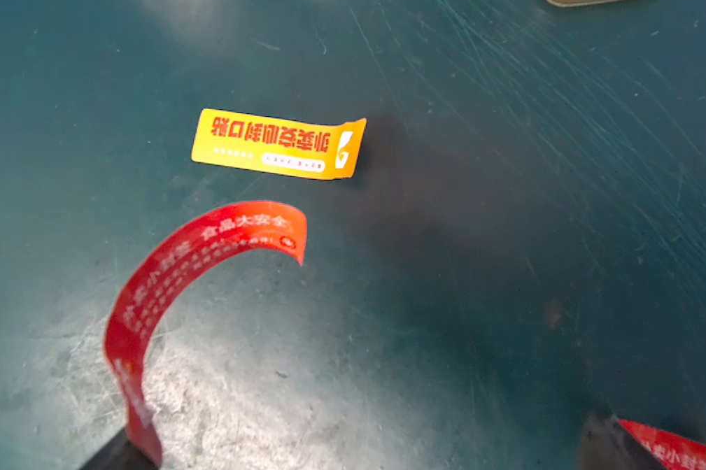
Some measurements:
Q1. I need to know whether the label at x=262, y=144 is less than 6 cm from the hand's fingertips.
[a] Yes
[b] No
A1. [b]

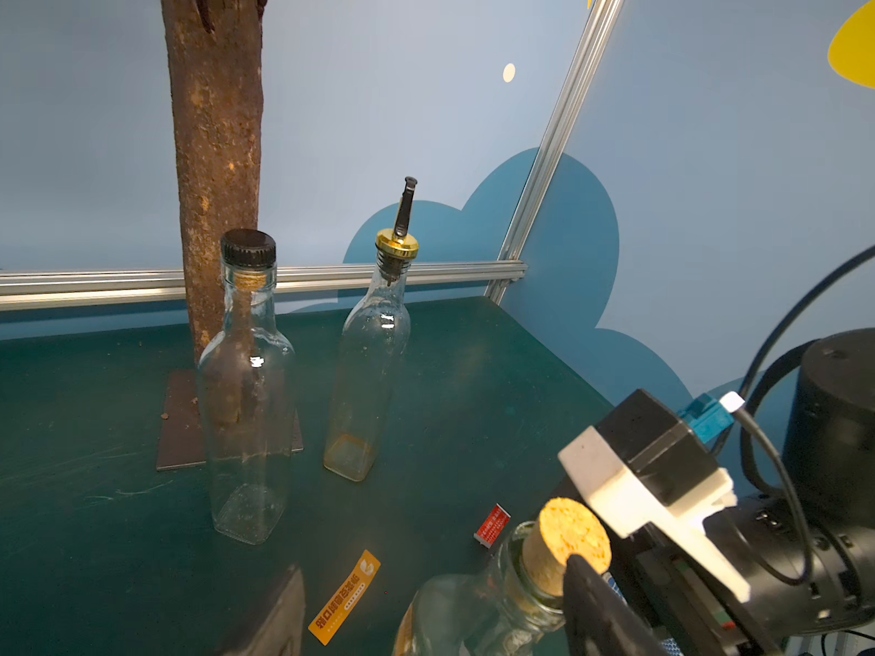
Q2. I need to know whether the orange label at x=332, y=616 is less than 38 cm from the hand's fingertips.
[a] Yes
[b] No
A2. [a]

